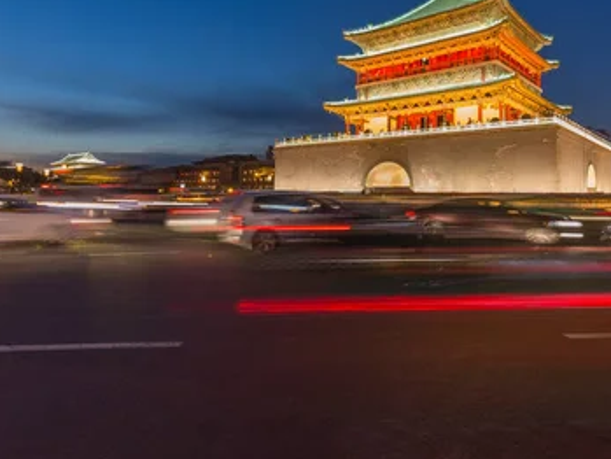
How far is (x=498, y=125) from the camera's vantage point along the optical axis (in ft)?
127

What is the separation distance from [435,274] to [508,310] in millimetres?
3109

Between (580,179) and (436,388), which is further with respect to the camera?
(580,179)

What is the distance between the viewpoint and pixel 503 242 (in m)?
16.5

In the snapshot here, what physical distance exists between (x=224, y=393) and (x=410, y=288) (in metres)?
4.98

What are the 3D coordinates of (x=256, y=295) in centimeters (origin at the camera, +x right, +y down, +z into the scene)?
(-69, 91, 808)

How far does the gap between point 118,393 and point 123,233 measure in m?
16.3

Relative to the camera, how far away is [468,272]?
34.4 feet

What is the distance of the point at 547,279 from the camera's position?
9.66m

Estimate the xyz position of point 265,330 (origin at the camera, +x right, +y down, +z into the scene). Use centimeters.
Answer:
(-43, 105, 608)

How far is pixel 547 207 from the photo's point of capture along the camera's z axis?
31.5 meters

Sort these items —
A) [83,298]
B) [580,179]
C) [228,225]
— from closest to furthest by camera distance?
1. [83,298]
2. [228,225]
3. [580,179]

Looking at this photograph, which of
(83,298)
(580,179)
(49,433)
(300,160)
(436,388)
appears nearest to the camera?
(49,433)

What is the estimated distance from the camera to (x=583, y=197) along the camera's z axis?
108 feet

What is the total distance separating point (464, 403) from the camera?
4065mm

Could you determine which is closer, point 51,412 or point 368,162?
point 51,412

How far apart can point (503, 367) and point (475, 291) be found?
369 centimetres

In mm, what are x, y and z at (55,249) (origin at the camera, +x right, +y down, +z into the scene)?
(-6205, 482, 14020)

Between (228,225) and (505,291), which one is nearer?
(505,291)

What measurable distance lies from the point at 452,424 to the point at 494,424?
0.88 ft

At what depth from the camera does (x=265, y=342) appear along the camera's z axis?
5596 mm

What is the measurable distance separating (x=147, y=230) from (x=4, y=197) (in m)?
7.22

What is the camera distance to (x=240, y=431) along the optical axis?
11.8 ft
